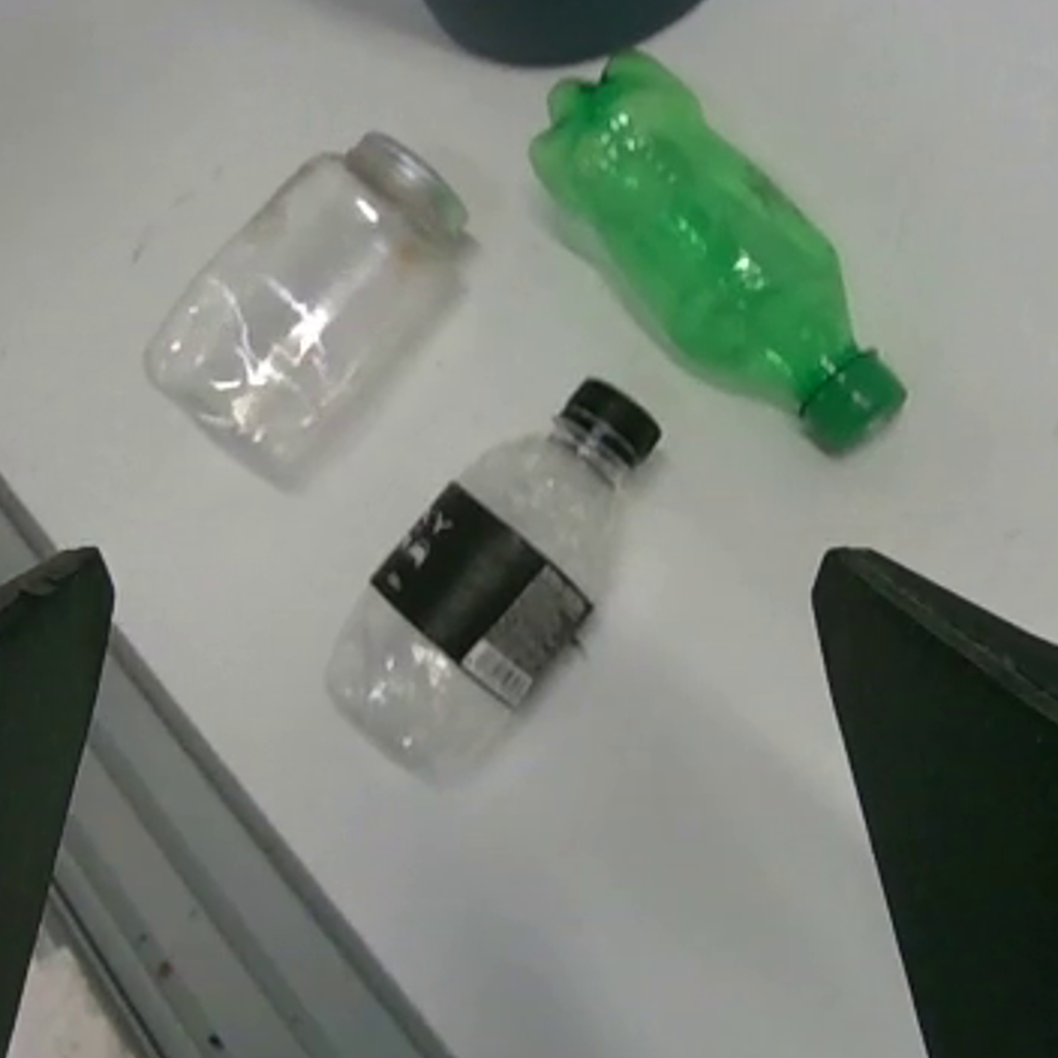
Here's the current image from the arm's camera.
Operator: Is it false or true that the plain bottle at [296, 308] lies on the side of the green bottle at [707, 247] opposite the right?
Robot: true
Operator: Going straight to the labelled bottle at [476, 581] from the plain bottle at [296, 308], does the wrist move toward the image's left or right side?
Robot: right
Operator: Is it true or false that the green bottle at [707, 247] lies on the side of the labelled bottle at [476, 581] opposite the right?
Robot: false
